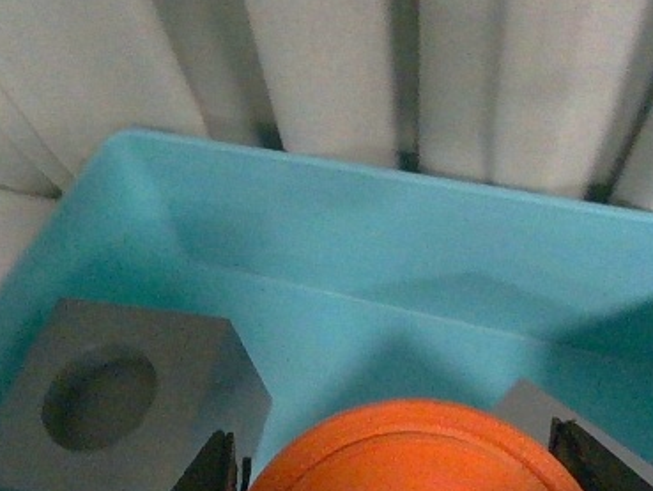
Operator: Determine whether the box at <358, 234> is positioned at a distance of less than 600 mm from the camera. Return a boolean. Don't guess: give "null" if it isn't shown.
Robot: true
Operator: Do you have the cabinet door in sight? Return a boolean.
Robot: false
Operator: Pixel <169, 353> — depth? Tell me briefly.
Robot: It's about 304 mm away.
